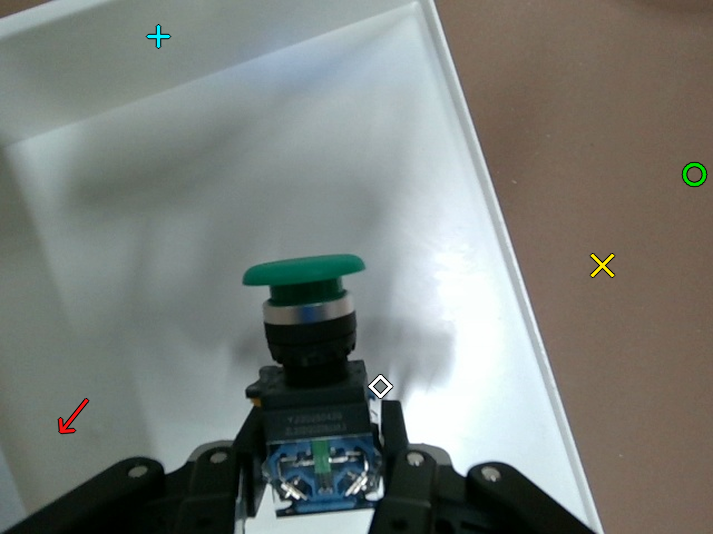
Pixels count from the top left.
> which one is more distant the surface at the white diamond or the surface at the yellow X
The surface at the yellow X is farther.
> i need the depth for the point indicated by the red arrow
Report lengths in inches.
The depth is 7.7 inches.
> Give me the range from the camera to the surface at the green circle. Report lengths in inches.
Maybe 9.6 inches.
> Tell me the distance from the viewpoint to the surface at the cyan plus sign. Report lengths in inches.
I'd say 6.2 inches.
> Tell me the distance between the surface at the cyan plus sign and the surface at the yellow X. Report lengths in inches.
Estimated: 9.7 inches.
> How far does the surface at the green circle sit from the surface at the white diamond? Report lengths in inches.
About 8.5 inches apart.
